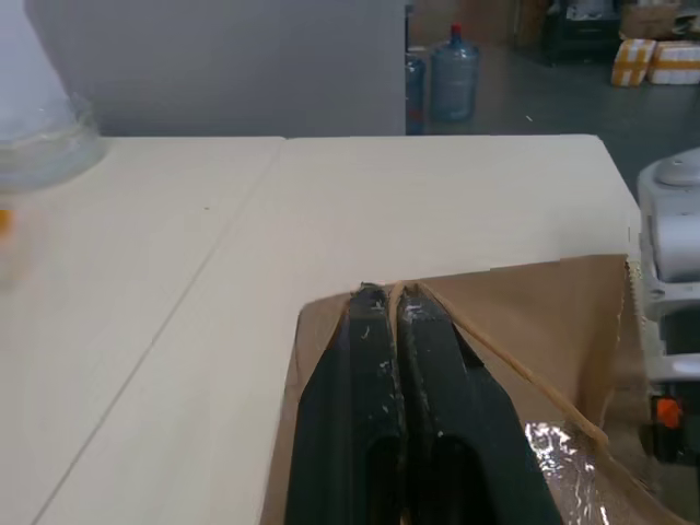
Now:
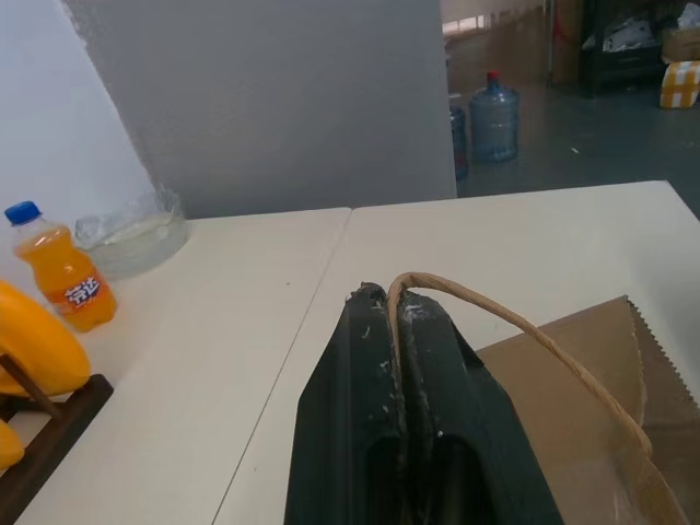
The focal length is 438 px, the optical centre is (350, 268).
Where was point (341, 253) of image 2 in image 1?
[268, 181]
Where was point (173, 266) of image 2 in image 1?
[81, 183]
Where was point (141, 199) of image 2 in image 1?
[50, 108]
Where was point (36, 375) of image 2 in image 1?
out of view
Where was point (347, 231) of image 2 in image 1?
[278, 160]
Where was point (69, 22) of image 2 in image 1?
out of view
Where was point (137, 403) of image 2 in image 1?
[16, 324]
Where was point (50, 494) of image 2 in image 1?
out of view
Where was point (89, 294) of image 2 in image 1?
out of view
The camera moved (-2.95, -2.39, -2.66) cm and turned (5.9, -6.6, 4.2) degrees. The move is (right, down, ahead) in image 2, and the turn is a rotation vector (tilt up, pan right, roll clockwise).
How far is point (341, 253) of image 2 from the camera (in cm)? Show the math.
Same point in image 1: (268, 181)
Lens distortion: small
Corrected for the turn = (268, 181) rotated by (-5.9, 6.6, -4.2) degrees = (316, 232)
Shift in x = 316 - 341 = -25 px
Pixels from centre = 316 - 350 = -34 px
Depth = (focal length * move right - pixels from centre * move ahead) / shift = (438 * (-2.95) - (-34) * (-2.66)) / (-25) = (-1292.1 - 90.44) / (-25) = -1382.54 / (-25) = 55.3 cm
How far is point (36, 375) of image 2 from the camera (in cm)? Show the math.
Same point in image 1: out of view, so can't triangulate
Depth by eye: about 35.7 cm
